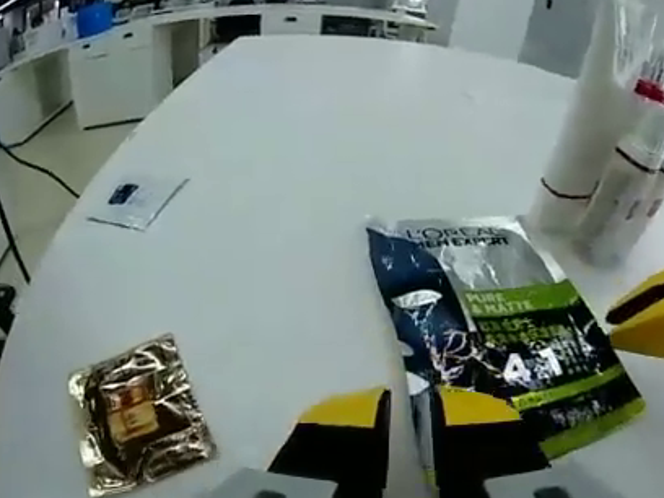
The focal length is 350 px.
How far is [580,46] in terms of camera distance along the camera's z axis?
1987 millimetres

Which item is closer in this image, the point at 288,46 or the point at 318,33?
the point at 288,46

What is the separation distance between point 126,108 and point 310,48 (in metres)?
2.116

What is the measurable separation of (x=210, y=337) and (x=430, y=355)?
0.099 meters

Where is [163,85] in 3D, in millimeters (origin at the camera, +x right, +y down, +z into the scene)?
(-1317, -1156, 2134)

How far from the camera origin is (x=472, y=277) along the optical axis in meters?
0.175

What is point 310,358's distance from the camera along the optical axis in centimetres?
14.4

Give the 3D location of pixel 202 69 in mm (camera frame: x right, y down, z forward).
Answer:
(-244, -306, 519)

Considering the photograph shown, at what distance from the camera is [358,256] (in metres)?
0.192

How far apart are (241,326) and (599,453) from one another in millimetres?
175

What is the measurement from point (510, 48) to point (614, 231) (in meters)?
2.840

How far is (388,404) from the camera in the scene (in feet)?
0.314

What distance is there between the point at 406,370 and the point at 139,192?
0.732 ft

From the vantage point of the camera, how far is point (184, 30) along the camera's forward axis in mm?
2192

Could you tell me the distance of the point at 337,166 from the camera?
0.871ft

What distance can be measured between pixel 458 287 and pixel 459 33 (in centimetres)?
267.7

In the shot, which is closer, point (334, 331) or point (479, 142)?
point (334, 331)

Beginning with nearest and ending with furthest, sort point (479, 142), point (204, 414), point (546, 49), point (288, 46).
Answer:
point (204, 414)
point (479, 142)
point (288, 46)
point (546, 49)

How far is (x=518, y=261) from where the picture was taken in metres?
0.186

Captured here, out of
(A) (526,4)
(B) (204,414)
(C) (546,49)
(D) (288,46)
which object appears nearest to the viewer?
(B) (204,414)

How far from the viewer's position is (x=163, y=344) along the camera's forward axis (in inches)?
5.65

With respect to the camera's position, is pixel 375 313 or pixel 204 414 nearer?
pixel 204 414

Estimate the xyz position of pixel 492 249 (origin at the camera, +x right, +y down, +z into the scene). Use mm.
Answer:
(97, 1, 194)
